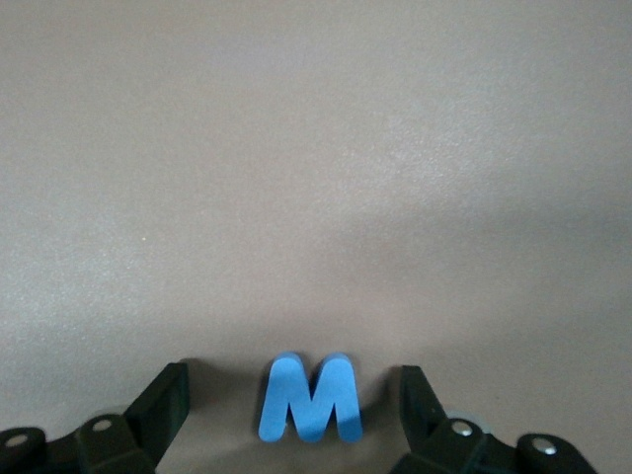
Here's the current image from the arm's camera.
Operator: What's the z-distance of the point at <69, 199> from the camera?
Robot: 148 mm
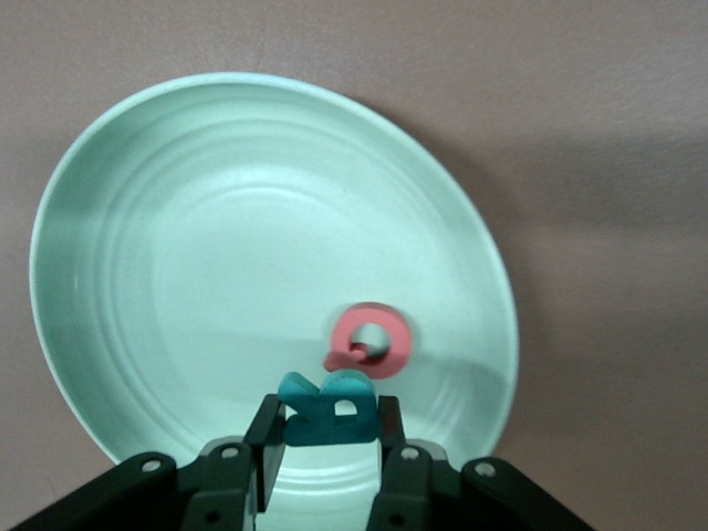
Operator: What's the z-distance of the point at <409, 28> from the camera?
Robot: 149 mm
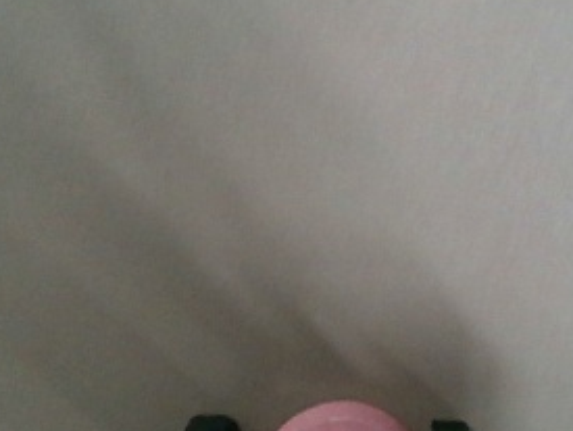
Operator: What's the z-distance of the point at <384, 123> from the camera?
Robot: 145 mm
